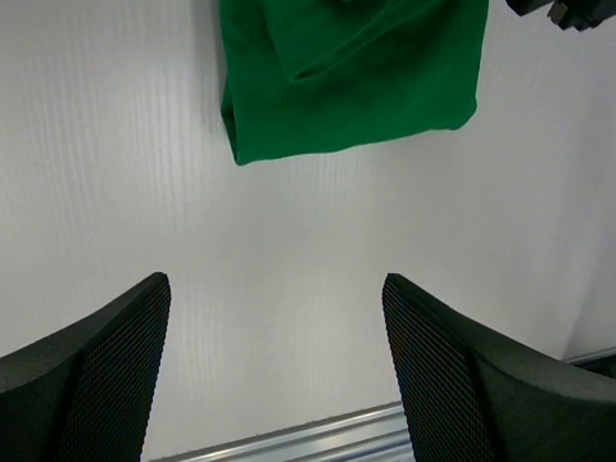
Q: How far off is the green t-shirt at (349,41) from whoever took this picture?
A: 9 inches
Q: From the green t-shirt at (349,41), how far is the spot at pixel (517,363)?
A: 7 inches
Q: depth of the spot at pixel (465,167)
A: 14 inches
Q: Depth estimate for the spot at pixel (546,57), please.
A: 13 inches
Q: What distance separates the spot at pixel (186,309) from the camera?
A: 14 inches
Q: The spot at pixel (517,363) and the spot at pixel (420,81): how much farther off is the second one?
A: 7 inches
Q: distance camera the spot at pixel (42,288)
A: 12 inches
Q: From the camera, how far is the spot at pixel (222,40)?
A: 10 inches
